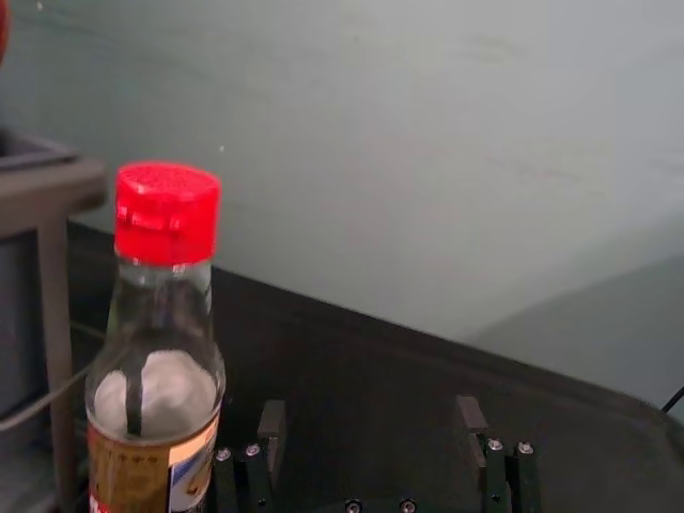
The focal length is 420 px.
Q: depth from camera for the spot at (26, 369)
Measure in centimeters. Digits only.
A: 15.6
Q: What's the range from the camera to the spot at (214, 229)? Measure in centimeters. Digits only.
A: 12.9
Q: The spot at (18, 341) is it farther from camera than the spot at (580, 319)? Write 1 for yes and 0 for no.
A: 0
